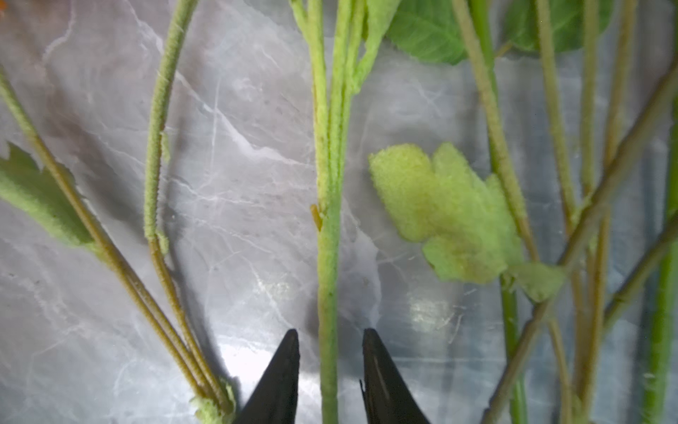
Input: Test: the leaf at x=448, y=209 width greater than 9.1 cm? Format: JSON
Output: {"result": false}
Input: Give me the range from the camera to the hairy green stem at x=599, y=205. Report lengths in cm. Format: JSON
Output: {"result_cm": 6.8}
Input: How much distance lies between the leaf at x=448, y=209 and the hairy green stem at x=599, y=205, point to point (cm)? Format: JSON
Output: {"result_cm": 4.0}
